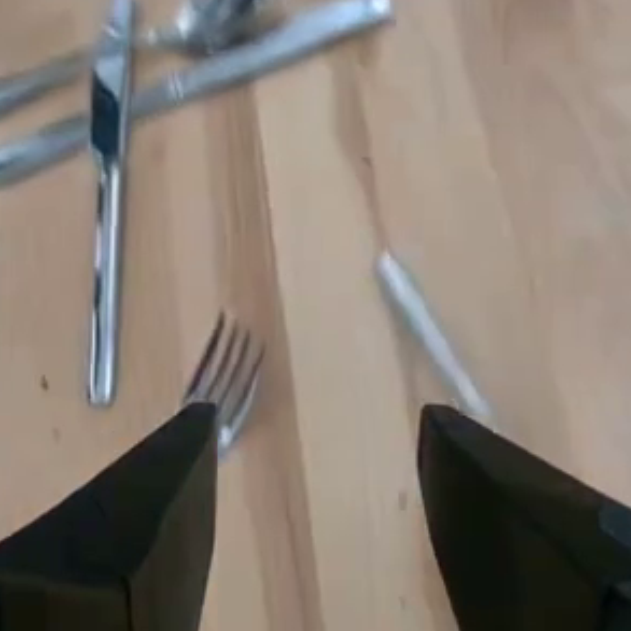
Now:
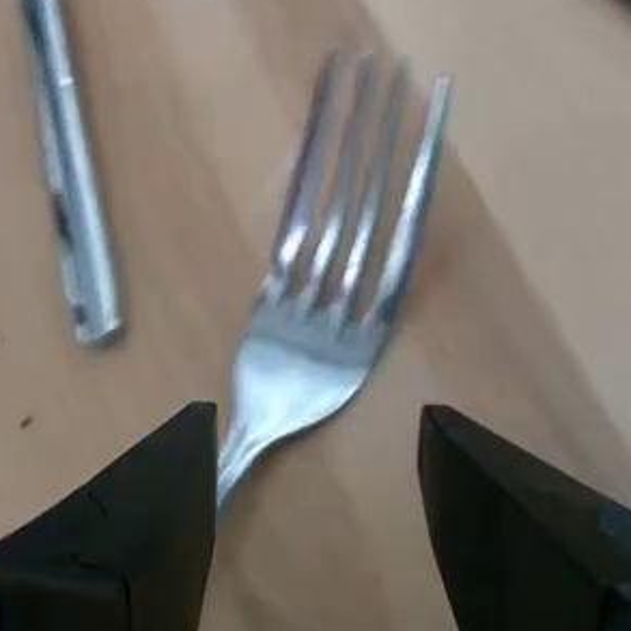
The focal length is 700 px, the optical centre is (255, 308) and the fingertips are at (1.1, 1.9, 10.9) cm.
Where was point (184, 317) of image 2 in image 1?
[143, 403]
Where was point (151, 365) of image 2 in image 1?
[123, 423]
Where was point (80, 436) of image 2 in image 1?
[83, 452]
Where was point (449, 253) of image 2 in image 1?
[270, 410]
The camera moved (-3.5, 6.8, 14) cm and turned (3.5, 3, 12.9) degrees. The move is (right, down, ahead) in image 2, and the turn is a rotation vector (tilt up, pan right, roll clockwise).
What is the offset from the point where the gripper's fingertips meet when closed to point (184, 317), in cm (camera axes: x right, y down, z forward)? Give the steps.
In image 1: (143, 403)
Lens distortion: small
Without the rotation = (143, 403) rotated by (-3.5, -3, -12.9) degrees = (133, 475)
Parallax in y = 475 - 317 = 158 px
Pixels from centre = 475 - 308 = 167 px
Depth = (focal length × move down - pixels from centre × move ahead) / parallax = (700 × 6.8 - 167 × 14) / 158 = (4760 - 2338) / 158 = 2422 / 158 = 15.3 cm
Right of the camera = (x - centre x) × depth / focal length = (184 - 255) × 15.3 / 700 = -1.6 cm
Down from the camera = (y - centre y) × depth / focal length = (317 - 308) × 15.3 / 700 = 0.2 cm
From the fingertips = (right, down, depth) - fingertips = (-1.6, 0.2, 15.3) - (1.1, 1.9, 10.9) = (-2.7, -1.7, 4.4) cm
Between the fingers? no
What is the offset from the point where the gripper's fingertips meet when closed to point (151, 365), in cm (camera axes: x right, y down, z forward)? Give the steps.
In image 1: (123, 423)
Lens distortion: small
Without the rotation = (123, 423) rotated by (-3.5, -3, -12.9) degrees = (118, 500)
Parallax in y = 500 - 365 = 135 px
Pixels from centre = 500 - 308 = 192 px
Depth = (focal length × move down - pixels from centre × move ahead) / parallax = (700 × 6.8 - 192 × 14) / 135 = (4760 - 2688) / 135 = 2072 / 135 = 15.3 cm
Right of the camera = (x - centre x) × depth / focal length = (151 - 255) × 15.3 / 700 = -2.3 cm
Down from the camera = (y - centre y) × depth / focal length = (365 - 308) × 15.3 / 700 = 1.2 cm
From the fingertips = (right, down, depth) - fingertips = (-2.3, 1.2, 15.3) - (1.1, 1.9, 10.9) = (-3.4, -0.7, 4.4) cm
Between the fingers? no
